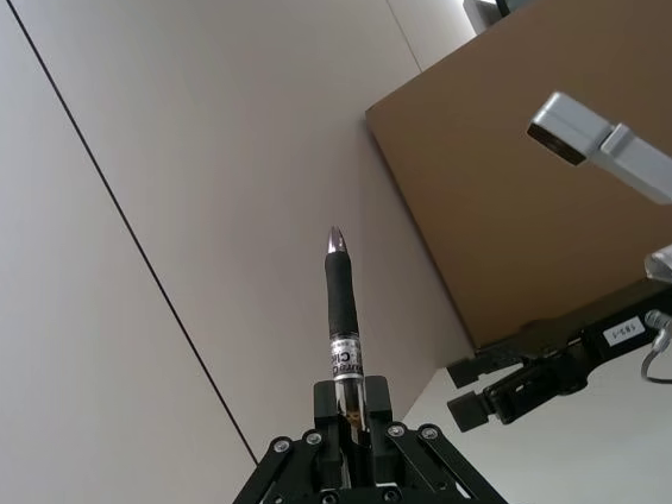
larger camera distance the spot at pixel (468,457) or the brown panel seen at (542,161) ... The brown panel seen at (542,161)
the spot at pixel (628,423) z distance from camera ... 22.3 inches
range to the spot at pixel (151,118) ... 22.7 inches
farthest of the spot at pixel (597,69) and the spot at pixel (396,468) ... The spot at pixel (597,69)
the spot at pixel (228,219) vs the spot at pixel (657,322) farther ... The spot at pixel (228,219)
